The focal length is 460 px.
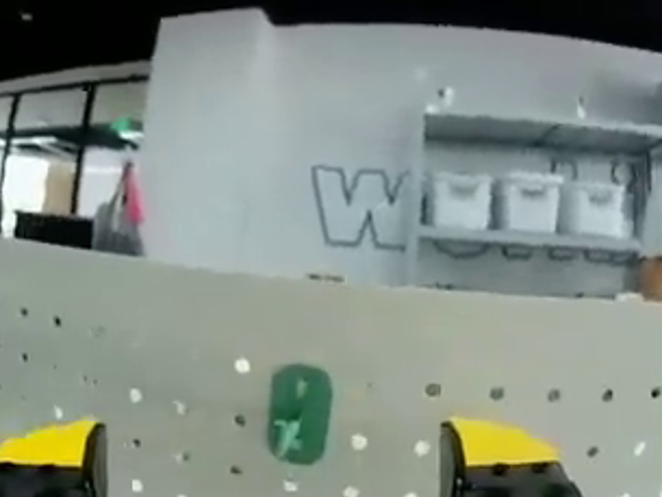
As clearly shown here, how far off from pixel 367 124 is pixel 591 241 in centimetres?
143.5

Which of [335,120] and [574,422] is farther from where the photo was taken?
[335,120]

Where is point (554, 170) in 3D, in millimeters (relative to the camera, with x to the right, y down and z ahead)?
(1303, -421, 2413)

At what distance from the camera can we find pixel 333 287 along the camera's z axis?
0.591ft

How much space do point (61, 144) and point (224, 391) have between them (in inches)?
162.27

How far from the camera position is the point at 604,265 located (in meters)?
2.273

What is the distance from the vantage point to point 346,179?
8.705ft

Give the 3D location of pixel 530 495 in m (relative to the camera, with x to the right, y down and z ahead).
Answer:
(0.041, 0.049, 0.076)

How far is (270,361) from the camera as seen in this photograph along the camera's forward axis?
0.604 feet

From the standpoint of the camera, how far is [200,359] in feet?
0.620

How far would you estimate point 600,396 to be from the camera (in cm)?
16.2

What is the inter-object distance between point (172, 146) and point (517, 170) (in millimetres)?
2038

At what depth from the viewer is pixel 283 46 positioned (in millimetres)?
2746

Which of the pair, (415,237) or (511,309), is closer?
(511,309)

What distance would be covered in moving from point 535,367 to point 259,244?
2.588 m

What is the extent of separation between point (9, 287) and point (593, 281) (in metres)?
2.655

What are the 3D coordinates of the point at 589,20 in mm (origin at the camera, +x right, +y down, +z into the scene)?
(1720, -1398, 2361)

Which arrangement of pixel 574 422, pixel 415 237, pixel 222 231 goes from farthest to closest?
1. pixel 222 231
2. pixel 415 237
3. pixel 574 422

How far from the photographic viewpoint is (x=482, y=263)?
7.784ft

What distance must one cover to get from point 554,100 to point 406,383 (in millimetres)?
2796

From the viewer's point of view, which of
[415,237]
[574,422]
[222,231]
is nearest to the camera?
[574,422]

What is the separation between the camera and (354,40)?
2671mm
